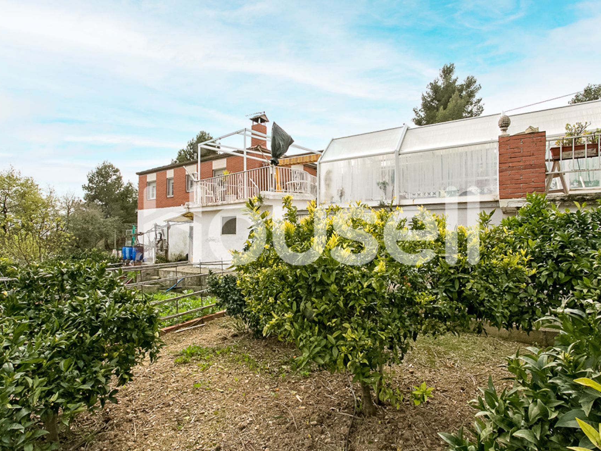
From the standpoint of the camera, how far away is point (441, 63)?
2130 centimetres

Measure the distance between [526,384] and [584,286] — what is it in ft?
5.48

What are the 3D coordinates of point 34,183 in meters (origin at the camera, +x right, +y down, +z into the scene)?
(-14.41, -2.27, 17.91)

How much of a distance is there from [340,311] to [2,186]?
859 inches

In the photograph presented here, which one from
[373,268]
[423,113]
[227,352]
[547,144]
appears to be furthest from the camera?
[423,113]

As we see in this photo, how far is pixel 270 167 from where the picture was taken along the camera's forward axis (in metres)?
11.0

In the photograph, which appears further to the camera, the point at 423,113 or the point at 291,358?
the point at 423,113

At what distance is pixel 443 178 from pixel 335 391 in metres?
5.13

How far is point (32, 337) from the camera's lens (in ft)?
6.80

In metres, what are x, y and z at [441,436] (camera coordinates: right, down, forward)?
(0.49, 0.73, 1.10)

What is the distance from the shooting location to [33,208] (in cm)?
1711

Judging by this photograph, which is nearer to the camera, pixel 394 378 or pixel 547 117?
pixel 394 378

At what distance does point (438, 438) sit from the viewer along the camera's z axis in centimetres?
223

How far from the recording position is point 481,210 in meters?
5.77

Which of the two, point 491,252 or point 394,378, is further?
point 394,378

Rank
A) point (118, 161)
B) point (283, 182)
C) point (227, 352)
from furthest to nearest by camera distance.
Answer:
point (118, 161) → point (283, 182) → point (227, 352)

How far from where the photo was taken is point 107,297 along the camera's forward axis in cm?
247

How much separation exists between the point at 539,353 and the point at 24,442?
7.97 ft

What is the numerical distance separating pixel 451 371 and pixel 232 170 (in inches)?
621

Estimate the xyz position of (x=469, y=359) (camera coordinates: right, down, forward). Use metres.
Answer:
(1.91, 1.52, 3.55)

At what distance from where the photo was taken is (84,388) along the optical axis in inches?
77.6

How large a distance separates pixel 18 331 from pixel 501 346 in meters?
4.77

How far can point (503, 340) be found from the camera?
13.7 feet
